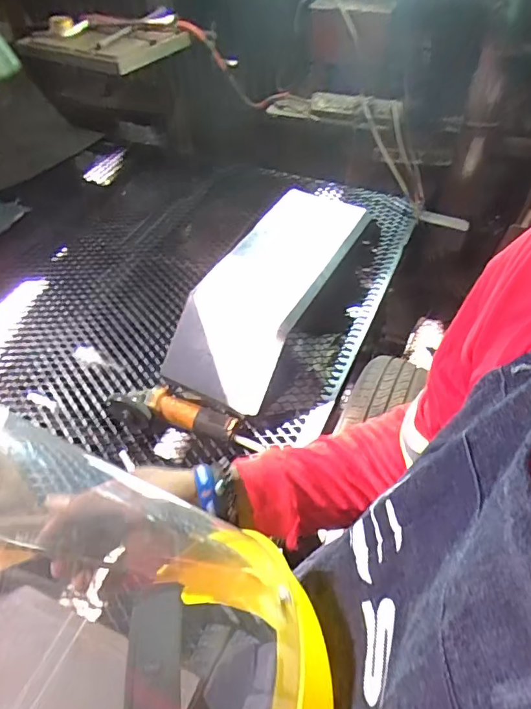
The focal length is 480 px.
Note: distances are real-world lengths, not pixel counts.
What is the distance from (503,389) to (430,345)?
6.194ft

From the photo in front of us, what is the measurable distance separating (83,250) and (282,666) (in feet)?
5.050

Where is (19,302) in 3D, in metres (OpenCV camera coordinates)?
(-0.718, -0.150, 1.413)

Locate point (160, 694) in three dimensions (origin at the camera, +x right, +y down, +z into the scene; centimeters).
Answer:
(-16.8, 54.2, 77.3)

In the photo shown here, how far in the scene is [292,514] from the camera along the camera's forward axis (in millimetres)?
416

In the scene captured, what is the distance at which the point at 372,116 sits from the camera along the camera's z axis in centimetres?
168.0

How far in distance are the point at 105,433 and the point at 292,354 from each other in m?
0.507

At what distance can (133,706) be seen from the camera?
29.73 inches

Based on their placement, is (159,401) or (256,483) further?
(159,401)

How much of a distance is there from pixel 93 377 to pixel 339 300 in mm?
707

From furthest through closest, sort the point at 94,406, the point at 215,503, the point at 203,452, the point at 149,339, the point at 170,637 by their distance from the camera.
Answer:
the point at 149,339 → the point at 94,406 → the point at 203,452 → the point at 170,637 → the point at 215,503

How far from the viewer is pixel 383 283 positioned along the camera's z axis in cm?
146.7

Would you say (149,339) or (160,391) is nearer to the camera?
(160,391)

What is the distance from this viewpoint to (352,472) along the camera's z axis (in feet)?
1.401

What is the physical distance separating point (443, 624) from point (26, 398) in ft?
4.023

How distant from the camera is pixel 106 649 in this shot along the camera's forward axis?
875 mm

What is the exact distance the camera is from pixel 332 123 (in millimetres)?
1735

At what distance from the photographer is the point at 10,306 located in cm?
140.1

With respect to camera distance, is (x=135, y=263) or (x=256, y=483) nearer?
(x=256, y=483)

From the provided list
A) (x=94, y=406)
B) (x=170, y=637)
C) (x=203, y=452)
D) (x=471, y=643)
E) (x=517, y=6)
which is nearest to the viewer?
(x=471, y=643)

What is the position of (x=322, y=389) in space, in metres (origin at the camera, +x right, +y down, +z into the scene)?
(0.139, 0.087, 1.191)

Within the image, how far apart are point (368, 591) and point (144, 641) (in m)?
0.675

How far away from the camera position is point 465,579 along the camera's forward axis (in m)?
0.147
